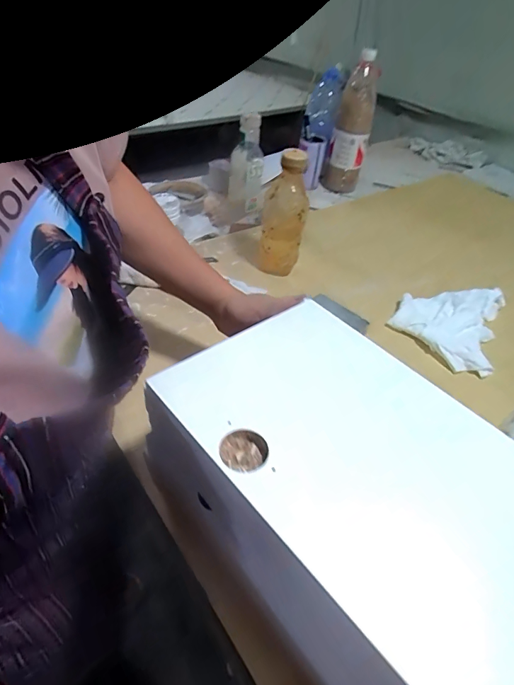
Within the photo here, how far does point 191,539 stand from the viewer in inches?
15.82

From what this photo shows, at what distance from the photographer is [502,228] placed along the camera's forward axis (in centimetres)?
102.1

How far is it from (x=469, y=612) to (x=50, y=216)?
1.489 feet

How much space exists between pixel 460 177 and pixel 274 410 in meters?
1.079

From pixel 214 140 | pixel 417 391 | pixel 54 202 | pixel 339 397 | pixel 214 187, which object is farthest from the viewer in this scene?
pixel 214 140

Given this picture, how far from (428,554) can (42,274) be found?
39.9 centimetres

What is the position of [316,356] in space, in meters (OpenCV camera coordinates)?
(0.062, 0.015, 0.439)

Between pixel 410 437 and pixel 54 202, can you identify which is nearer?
pixel 54 202

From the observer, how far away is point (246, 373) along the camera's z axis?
47.3 cm

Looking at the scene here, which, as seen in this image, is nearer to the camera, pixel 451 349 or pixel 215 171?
pixel 451 349

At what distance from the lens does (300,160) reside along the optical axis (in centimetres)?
62.6

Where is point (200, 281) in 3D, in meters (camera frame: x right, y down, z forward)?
(-0.066, -0.070, 0.484)

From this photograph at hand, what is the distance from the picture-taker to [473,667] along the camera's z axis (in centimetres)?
34.9

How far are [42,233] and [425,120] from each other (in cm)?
154.2

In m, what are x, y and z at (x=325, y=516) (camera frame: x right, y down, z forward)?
(0.072, 0.184, 0.440)

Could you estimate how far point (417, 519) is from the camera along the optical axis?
39.5 cm

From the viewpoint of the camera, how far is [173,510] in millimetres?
421

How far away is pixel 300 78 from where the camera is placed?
5.787 feet

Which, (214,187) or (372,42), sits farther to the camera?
(372,42)

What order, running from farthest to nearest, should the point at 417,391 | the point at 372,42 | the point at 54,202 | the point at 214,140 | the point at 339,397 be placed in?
the point at 214,140 → the point at 372,42 → the point at 339,397 → the point at 417,391 → the point at 54,202

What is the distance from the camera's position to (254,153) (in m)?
0.892

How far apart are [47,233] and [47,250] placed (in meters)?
0.011

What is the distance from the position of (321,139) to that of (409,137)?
1.848 feet
